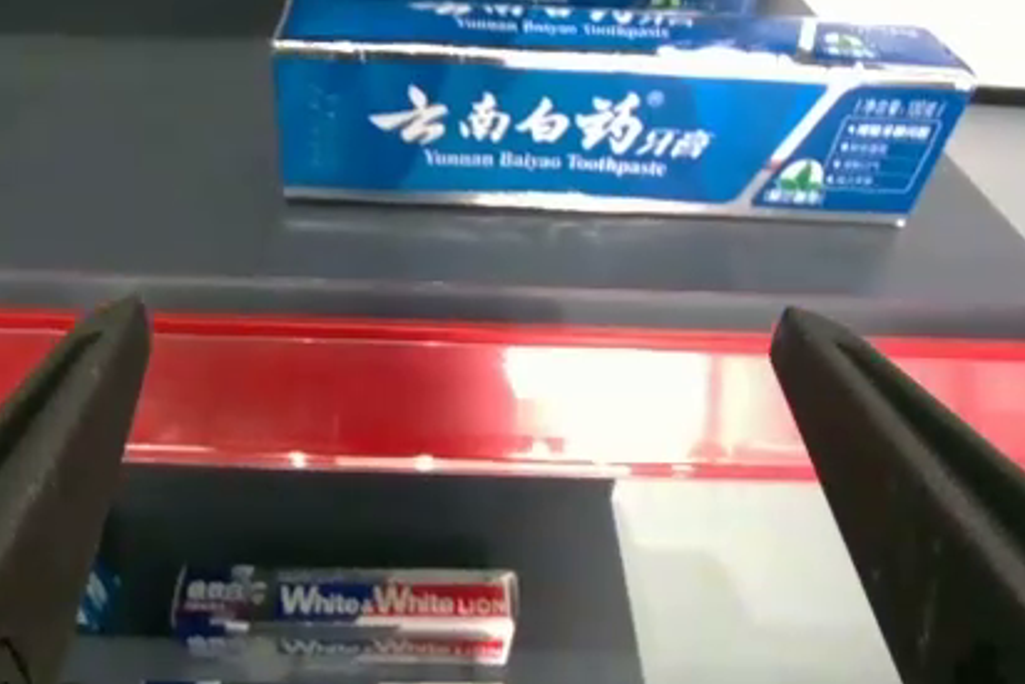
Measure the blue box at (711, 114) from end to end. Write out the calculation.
True size ≈ 18.1 cm
Opposite edges: (277, 97), (953, 124)
Size in the image = √((953 - 277)² + (124 - 97)²) = 677 px
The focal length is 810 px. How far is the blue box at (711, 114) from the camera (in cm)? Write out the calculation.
Distance from the camera = focal length × true size / size in the image = 810 × 18.1 / 677 = 21.7 cm
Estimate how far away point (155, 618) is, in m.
0.572
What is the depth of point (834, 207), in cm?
22.9
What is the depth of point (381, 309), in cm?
20.7
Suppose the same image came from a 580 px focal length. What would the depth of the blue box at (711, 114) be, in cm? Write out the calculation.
Distance from the camera = focal length × true size / size in the image = 580 × 18.1 / 677 = 15.5 cm
